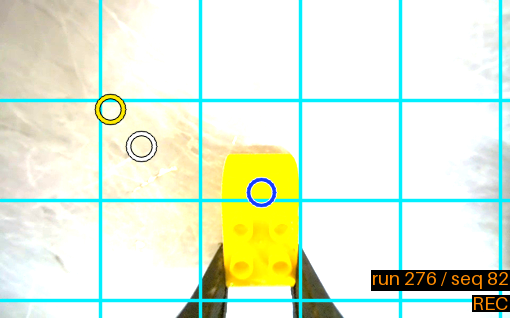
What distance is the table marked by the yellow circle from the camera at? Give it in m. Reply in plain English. Roughly 0.082 m.
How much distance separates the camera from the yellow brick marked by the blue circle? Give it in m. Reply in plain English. Maybe 0.072 m.
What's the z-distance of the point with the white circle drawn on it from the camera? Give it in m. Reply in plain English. Estimated at 0.086 m.
